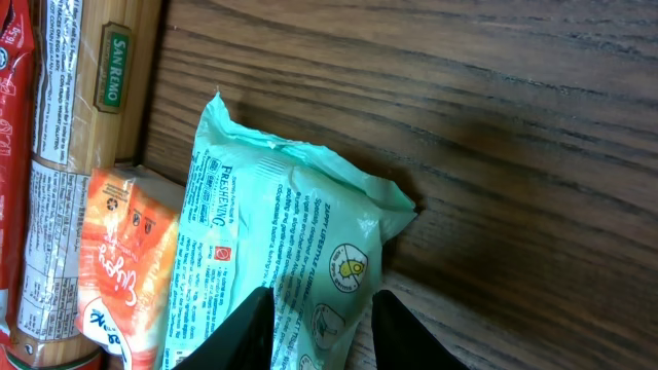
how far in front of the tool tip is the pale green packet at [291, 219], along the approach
0.3 inches
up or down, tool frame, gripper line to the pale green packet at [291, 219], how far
Up by 1.0 inches
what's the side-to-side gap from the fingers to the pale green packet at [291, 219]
Left by 0.4 inches
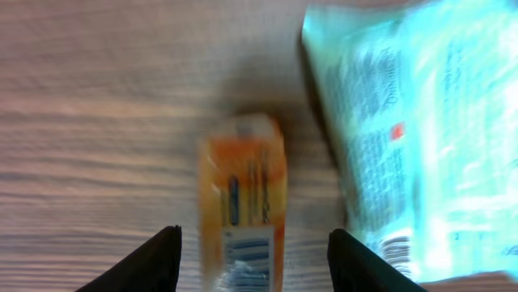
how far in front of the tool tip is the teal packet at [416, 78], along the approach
0.8 inches
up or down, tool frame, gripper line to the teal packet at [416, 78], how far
Up by 2.1 inches
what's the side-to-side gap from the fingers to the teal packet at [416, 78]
Right by 2.2 inches
